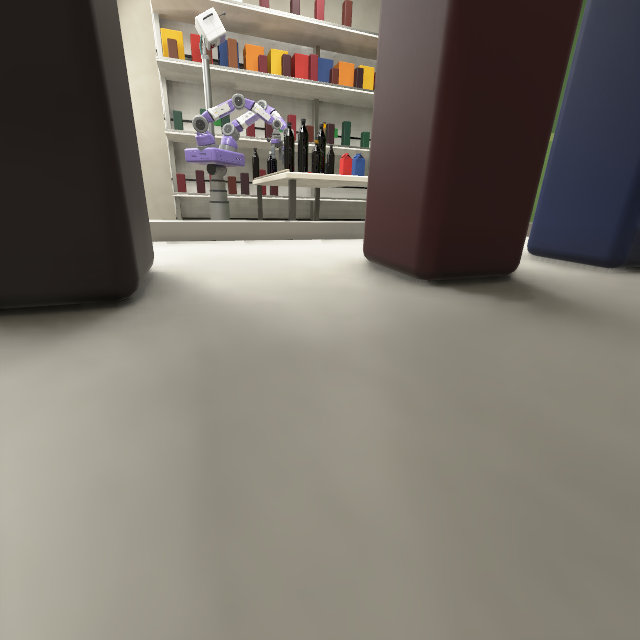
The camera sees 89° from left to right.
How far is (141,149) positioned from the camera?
4.575 m

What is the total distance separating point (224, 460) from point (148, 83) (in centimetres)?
582.6

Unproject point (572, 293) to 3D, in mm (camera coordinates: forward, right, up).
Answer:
(221, 172, 18)

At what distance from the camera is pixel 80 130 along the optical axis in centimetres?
14.0

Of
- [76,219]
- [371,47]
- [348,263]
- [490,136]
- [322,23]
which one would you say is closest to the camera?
[76,219]

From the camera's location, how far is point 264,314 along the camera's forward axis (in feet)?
0.536

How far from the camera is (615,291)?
230 mm

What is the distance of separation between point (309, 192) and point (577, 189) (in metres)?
5.080

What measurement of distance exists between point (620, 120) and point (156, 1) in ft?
16.118

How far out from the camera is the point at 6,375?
102mm

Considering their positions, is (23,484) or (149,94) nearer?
(23,484)

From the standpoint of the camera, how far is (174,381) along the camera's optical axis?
0.334 feet

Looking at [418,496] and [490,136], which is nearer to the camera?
[418,496]

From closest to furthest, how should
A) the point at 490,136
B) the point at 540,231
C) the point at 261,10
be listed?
the point at 490,136 < the point at 540,231 < the point at 261,10

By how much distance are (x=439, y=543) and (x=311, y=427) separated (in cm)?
3.7

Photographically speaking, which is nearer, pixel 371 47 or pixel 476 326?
pixel 476 326

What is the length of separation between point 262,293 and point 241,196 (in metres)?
4.329

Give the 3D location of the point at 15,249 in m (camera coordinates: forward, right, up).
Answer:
(0.145, -0.137, 0.032)

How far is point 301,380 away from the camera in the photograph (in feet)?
0.343

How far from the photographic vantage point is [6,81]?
127mm

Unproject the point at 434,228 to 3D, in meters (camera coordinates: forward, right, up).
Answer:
(0.220, 0.078, 0.062)

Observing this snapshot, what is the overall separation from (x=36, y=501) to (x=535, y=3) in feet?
1.024

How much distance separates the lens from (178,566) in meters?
0.051
